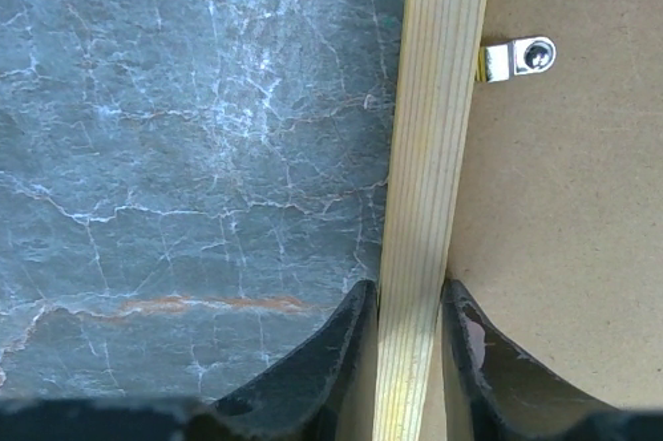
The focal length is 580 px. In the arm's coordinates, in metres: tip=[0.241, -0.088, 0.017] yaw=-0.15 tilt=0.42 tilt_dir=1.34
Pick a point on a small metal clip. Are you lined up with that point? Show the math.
Small metal clip: pixel (522, 56)
Where the gripper would land: (409, 295)
Offset right in the picture ≈ 0.025 m
Offset up in the picture ≈ 0.059 m
Picture right, in the arm's axes = (cos(yaw), sin(yaw)) = (cos(-0.15), sin(-0.15)) = (0.989, -0.149)
Picture up, in the arm's axes = (-sin(yaw), cos(yaw)) = (0.149, 0.989)
Move = offset right · picture right + offset up · picture up = 0.025 · (0.989, -0.149) + 0.059 · (0.149, 0.989) = (0.034, 0.055) m
Target = tip + move = (0.241, -0.088) + (0.034, 0.055) = (0.275, -0.033) m
Length of the move = √(0.034² + 0.055²) = 0.065 m
Lined up (within 0.02 m)? 0.065 ≥ 0.02, so no
